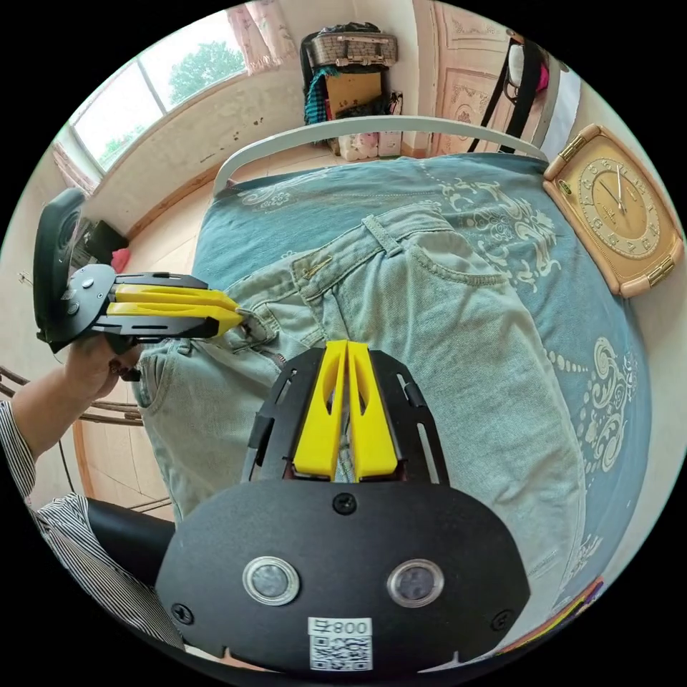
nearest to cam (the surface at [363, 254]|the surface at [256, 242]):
The surface at [363, 254]
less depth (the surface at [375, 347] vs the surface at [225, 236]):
The surface at [375, 347]
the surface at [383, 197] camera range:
27.5 cm
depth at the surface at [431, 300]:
19.7 cm
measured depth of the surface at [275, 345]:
21.3 cm
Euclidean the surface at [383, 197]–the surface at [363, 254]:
16.4 cm
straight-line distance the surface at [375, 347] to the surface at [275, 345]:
10.8 cm
